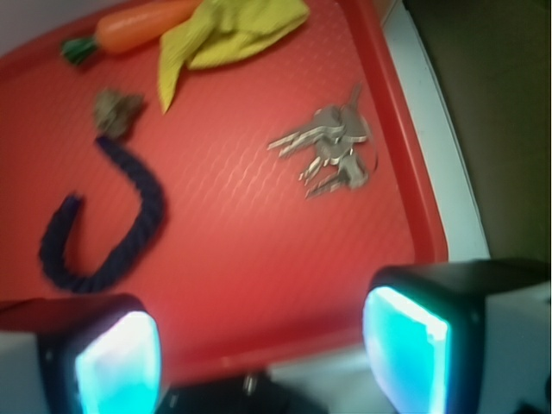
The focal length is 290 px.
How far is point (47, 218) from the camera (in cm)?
22.1
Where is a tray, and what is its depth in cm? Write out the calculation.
Position in the image: (252, 279)
Edges: (210, 70), (230, 374)
Apparent size = √((230 - 210)² + (374 - 70)²) = 305 px
True size ≈ 23.3 cm
Distance from the camera = focal length · true size / apparent size = 290 · 23.3 / 305 = 22.2 cm
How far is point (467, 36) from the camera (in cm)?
17.9
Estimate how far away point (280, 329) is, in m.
0.212
